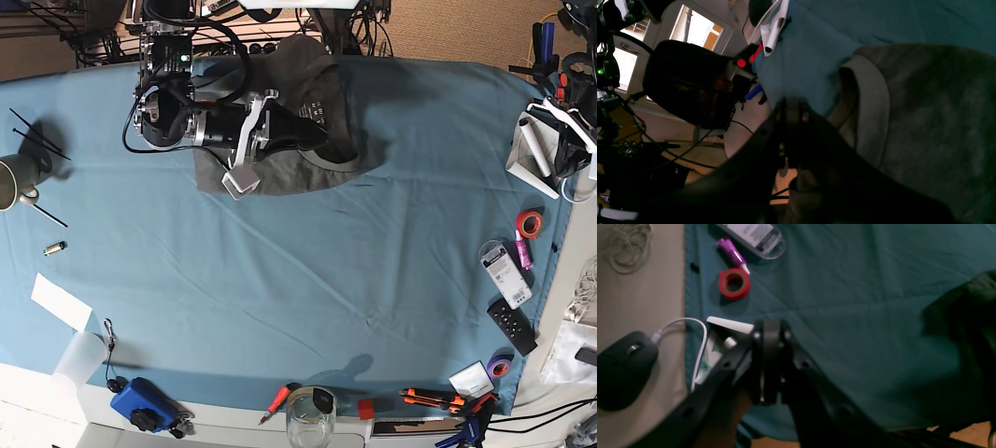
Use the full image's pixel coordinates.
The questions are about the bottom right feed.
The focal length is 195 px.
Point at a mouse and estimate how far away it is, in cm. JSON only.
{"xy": [620, 369], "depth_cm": 27.0}
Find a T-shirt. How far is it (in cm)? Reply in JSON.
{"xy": [975, 321], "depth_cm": 26.0}
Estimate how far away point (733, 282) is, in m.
0.308
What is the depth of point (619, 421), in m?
0.298
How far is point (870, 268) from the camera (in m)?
0.288
